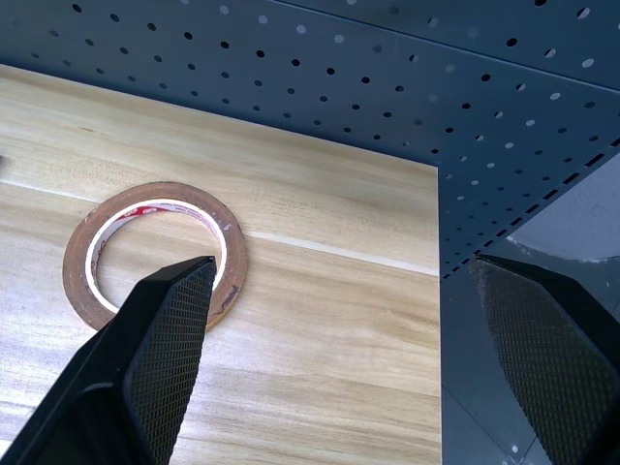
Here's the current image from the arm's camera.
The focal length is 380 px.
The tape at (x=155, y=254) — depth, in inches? 9.7
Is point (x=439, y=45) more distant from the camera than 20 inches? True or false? false
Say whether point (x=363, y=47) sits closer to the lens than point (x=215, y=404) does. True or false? false
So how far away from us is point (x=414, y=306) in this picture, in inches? 10.1
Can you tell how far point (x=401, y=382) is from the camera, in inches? 9.0
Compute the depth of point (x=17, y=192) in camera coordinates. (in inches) 9.8
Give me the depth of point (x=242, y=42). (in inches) 9.9
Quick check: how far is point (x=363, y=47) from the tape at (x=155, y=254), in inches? 7.4
